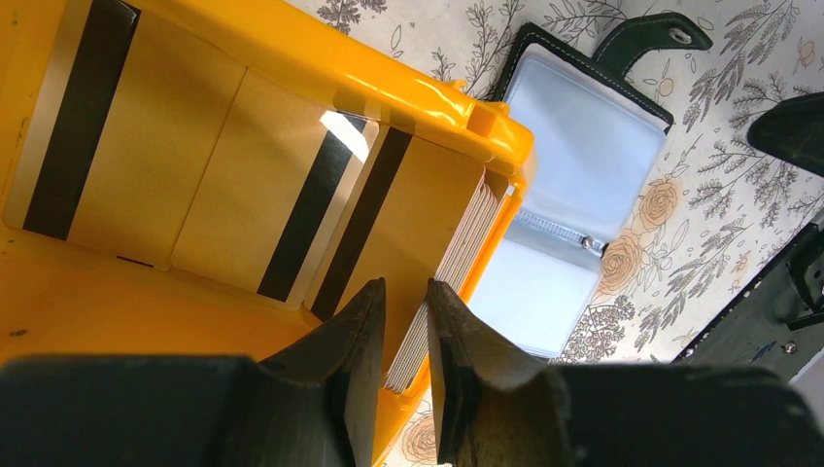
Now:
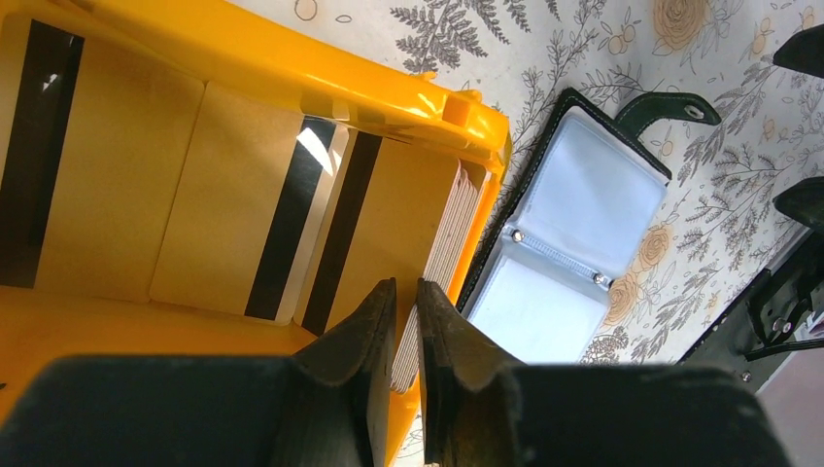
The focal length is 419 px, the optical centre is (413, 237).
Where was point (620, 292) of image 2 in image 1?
[619, 257]
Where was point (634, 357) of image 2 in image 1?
[643, 330]
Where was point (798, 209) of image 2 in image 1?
[774, 142]
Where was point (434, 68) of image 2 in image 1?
[356, 14]
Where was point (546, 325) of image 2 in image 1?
[524, 296]
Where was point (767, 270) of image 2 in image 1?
[813, 225]
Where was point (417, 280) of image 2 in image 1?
moved
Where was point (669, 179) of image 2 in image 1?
[669, 124]
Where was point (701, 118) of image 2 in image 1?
[689, 43]
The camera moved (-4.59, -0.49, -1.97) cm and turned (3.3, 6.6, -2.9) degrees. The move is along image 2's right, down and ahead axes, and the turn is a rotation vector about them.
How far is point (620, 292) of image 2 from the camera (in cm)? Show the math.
Match in image 1: (619, 257)
Lens distortion: small
Without the rotation = (619, 257) rotated by (-3.3, -6.6, 2.9) degrees = (561, 289)
Parallax in x = 561 - 620 = -59 px
Pixels from centre = 561 - 413 = 148 px
Depth = (focal length · move right - pixels from centre · move ahead) / parallax = (419 · (-4.59) - 148 · (-1.97)) / (-59) = (-1923.21 - (-291.56)) / (-59) = -1631.65 / (-59) = 27.7 cm
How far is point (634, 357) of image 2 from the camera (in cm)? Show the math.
Match in image 1: (643, 330)
Lens distortion: small
Without the rotation = (643, 330) rotated by (-3.3, -6.6, 2.9) degrees = (581, 360)
Parallax in x = 581 - 634 = -53 px
Pixels from centre = 581 - 413 = 168 px
Depth = (focal length · move right - pixels from centre · move ahead) / parallax = (419 · (-4.59) - 168 · (-1.97)) / (-53) = (-1923.21 - (-330.96)) / (-53) = -1592.25 / (-53) = 30.0 cm
